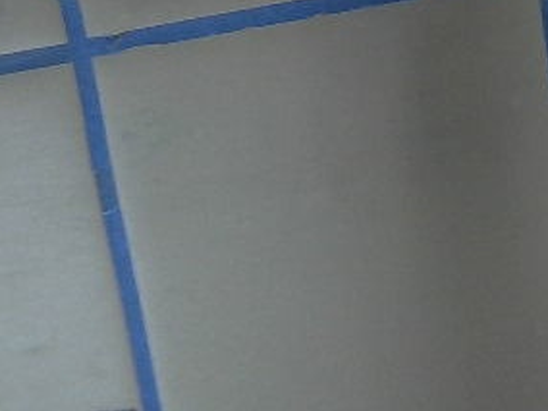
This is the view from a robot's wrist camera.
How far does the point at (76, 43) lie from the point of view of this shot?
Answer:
456 mm.
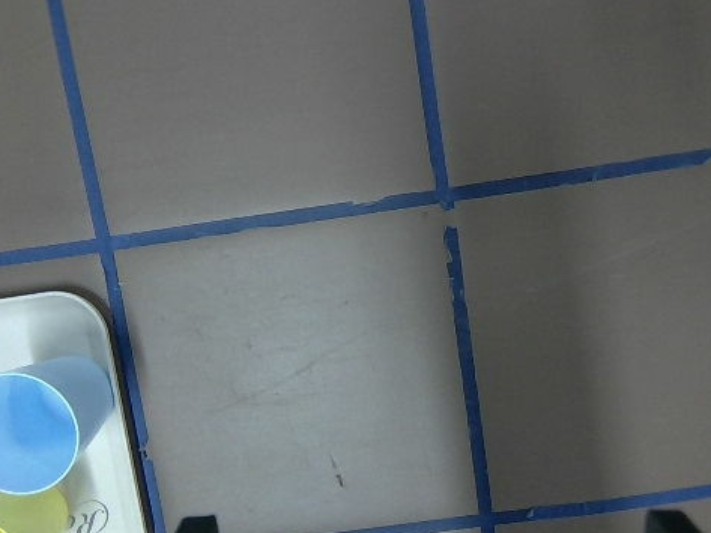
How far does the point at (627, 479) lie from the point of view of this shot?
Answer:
496 mm.
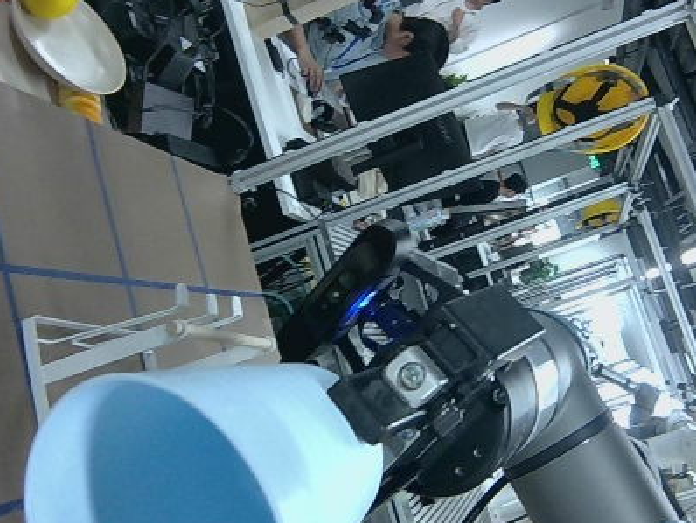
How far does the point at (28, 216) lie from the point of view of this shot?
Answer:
868 mm.
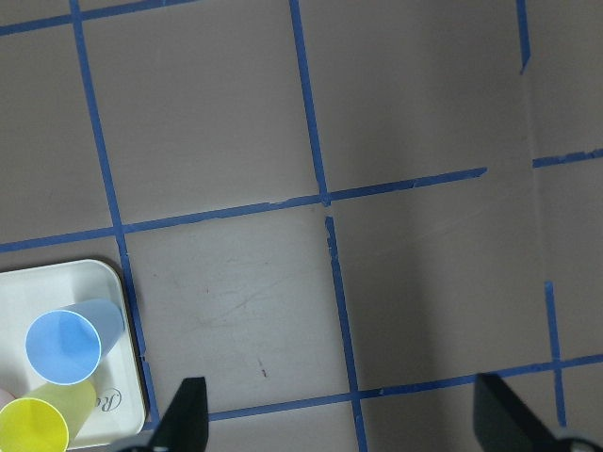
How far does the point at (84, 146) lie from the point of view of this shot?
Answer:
488 mm.
